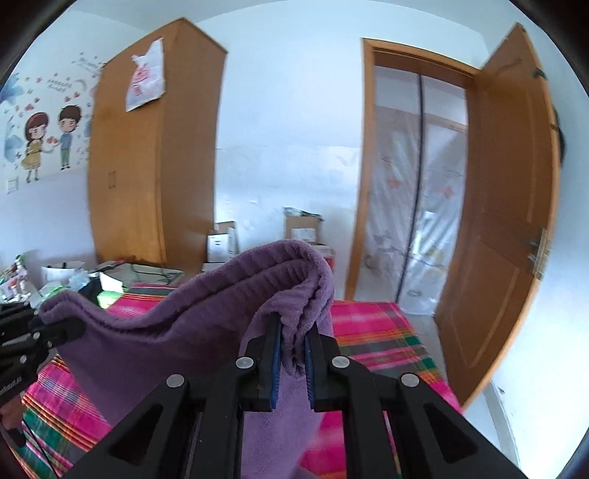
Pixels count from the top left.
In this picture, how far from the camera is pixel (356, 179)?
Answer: Looks like 1.23 metres.
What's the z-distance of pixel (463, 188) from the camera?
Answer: 1.27 metres or so.
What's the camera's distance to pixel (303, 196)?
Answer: Roughly 1.34 metres.
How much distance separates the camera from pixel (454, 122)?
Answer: Approximately 1.11 metres.
